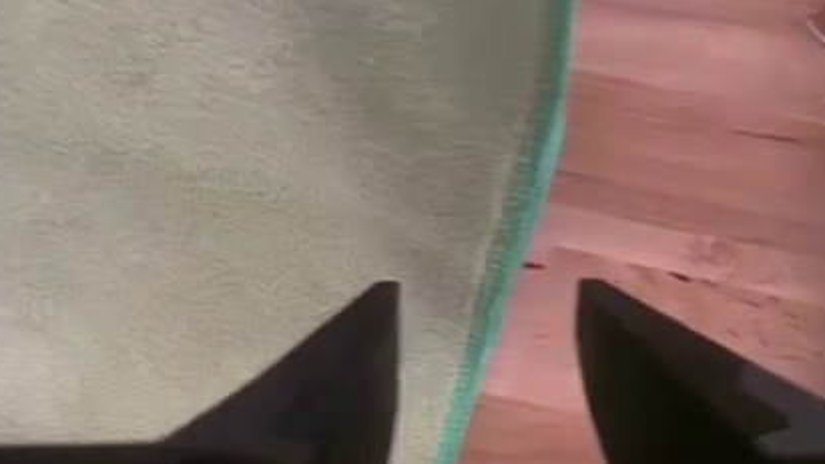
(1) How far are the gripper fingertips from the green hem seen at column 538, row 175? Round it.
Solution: 6 cm
